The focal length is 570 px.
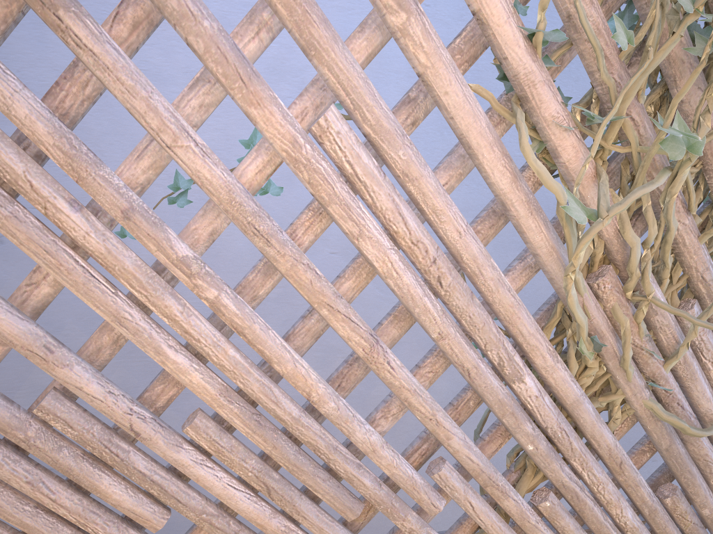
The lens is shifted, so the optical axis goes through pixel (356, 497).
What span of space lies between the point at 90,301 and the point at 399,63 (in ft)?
5.71

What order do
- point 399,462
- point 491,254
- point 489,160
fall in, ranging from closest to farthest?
1. point 489,160
2. point 399,462
3. point 491,254

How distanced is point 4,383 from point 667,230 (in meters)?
1.99

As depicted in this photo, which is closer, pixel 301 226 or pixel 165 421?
pixel 301 226

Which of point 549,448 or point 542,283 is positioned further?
point 542,283

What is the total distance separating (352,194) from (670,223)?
390mm

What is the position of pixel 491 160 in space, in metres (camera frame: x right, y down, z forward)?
(0.15, -0.36, 0.62)

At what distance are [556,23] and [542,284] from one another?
79 cm

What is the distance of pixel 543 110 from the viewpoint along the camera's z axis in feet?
2.02

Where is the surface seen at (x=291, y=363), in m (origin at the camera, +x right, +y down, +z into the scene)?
(-0.07, -0.15, 0.64)

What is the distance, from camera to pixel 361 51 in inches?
23.2

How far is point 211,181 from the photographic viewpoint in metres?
0.54

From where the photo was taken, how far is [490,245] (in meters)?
2.07

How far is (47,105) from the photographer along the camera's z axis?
1.74ft

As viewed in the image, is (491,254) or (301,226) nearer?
(301,226)

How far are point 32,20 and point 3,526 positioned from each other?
172 cm

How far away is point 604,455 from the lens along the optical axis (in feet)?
2.76

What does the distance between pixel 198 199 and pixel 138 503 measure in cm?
154

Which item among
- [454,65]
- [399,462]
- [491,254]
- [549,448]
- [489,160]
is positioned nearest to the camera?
[454,65]

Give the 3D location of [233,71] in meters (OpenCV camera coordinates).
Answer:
(-0.11, -0.38, 0.51)

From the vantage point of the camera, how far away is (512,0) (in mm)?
612

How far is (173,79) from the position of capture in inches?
66.5

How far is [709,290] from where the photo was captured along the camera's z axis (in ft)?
2.55
